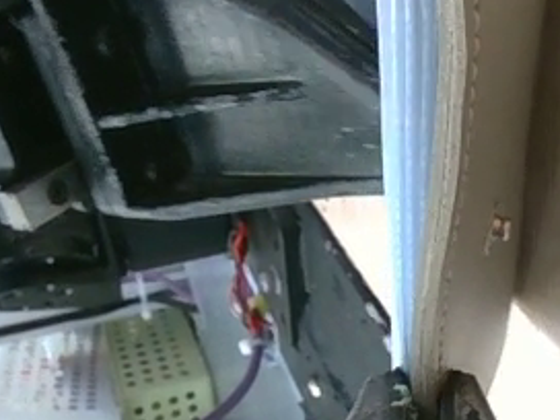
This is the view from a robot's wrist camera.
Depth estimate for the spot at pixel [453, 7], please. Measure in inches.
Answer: Roughly 4.0 in from the viewpoint.
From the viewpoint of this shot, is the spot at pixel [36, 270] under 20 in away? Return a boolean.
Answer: True
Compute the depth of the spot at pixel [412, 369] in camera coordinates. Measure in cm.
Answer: The camera is 12.8 cm from the spot at pixel [412, 369].
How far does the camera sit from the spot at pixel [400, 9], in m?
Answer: Roughly 0.106 m.
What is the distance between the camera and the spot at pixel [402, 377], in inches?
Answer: Its depth is about 5.2 in.
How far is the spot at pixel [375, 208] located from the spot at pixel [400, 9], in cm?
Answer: Around 18.4 cm, point to point.
